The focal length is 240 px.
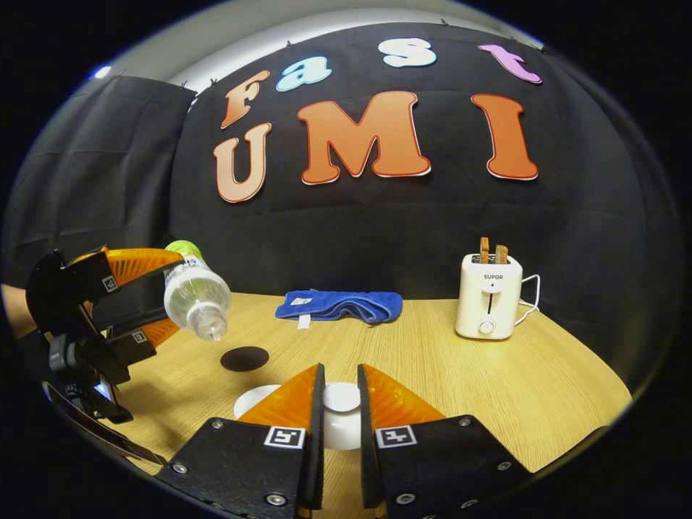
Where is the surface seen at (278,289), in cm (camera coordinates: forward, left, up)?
(73.1, 22.3, -11.2)

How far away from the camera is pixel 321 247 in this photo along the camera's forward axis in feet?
2.10

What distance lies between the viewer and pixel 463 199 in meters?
0.47

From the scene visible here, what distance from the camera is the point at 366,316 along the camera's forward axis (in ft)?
1.66

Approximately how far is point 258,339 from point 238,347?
0.05 m

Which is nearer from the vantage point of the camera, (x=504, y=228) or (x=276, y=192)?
(x=504, y=228)

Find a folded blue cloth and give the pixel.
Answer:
(339, 305)

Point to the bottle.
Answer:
[196, 295]

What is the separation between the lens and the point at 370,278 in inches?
24.45

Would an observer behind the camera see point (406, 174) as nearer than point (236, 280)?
Yes

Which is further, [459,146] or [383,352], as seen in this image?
[459,146]

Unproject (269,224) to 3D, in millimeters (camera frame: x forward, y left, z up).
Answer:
(679, 238, 125)

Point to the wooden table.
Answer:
(524, 383)

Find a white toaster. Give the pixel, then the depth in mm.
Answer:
(489, 303), 323 mm

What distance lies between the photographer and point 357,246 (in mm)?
607

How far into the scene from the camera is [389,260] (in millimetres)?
588

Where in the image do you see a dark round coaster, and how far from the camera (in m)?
[244,357], 0.366 m

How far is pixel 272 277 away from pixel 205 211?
0.42m

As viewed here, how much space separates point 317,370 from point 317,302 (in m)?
0.48

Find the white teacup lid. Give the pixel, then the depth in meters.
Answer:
(341, 397), 0.104 meters

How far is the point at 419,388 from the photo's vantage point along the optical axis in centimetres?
25.5

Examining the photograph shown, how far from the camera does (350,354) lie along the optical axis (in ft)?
1.23

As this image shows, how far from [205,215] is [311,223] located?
0.48m
